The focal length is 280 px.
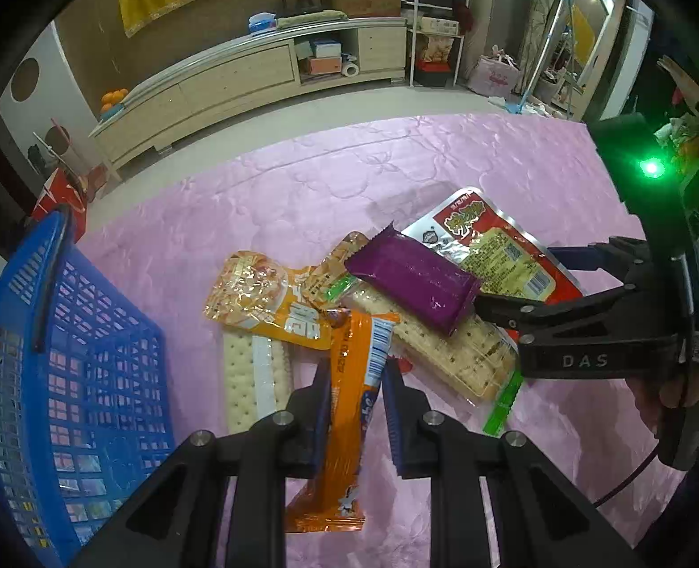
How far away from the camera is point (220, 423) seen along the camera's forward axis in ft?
0.501

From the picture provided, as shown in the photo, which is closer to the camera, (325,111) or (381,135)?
(381,135)

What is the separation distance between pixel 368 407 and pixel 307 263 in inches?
5.08

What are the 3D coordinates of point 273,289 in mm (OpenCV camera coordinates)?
(-51, 4, 180)

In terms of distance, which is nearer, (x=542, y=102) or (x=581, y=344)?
(x=581, y=344)

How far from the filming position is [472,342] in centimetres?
15.4

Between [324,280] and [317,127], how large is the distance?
1.076m

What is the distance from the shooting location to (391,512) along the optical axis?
0.400ft

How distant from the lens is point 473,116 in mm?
297

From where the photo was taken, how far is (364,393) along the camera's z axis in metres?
0.099

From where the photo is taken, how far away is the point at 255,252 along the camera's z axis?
0.199 meters

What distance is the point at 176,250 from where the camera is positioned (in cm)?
22.1

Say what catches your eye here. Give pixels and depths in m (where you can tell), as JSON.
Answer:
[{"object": "clear wrapper", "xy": [251, 378]}, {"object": "low wooden cabinet", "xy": [244, 80], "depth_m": 0.959}, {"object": "long orange snack packet", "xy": [350, 395], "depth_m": 0.097}, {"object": "purple wrapped bar", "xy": [414, 280], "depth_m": 0.163}, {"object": "orange-and-clear pouch", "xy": [257, 299]}, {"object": "blue plastic basket", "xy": [75, 352]}]

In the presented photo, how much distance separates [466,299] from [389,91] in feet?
4.718

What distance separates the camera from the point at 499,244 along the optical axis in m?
0.193

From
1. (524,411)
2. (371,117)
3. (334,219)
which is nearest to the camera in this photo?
(524,411)

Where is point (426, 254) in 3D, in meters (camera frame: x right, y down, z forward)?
(0.051, -0.020, 0.176)
